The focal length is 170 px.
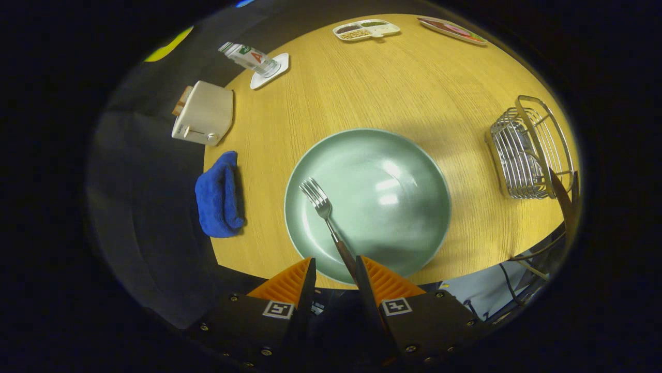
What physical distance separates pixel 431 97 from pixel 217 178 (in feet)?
1.283

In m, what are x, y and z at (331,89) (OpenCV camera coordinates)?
(-0.007, -0.203, 0.240)

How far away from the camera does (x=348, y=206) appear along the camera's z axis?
206mm

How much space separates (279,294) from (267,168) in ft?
0.796

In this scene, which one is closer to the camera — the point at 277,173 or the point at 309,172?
the point at 309,172

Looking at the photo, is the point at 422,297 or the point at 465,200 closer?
the point at 422,297

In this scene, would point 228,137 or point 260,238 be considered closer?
point 260,238

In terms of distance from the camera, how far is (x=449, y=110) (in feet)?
0.540

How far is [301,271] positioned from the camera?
0.381 feet

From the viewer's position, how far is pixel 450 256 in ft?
0.504

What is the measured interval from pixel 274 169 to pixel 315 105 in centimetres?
14.0

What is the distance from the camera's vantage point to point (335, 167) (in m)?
0.213

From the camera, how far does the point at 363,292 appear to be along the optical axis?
0.088m

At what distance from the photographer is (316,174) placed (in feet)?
0.724

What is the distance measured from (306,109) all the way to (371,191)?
196mm

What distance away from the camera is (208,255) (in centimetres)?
47.0

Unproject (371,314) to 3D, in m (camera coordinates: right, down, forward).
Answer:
(0.018, 0.071, 0.063)
